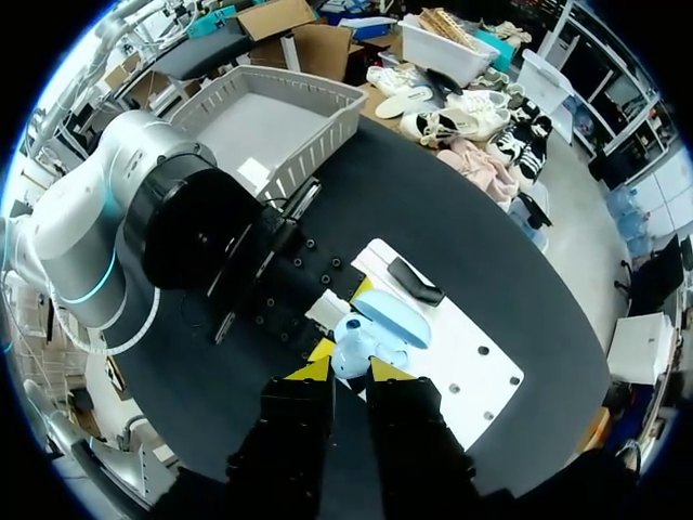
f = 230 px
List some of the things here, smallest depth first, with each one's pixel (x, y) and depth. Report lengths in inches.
- black plastic part: [182, 220], 3.1 in
- white board: [474, 379], 9.4 in
- black plastic part: [399, 269], 9.7 in
- gray plastic crate: [270, 129], 13.2 in
- black sneaker: [508, 145], 21.0 in
- white sneaker: [470, 102], 21.2 in
- white sneaker: [428, 129], 21.4 in
- white slipper: [396, 105], 23.8 in

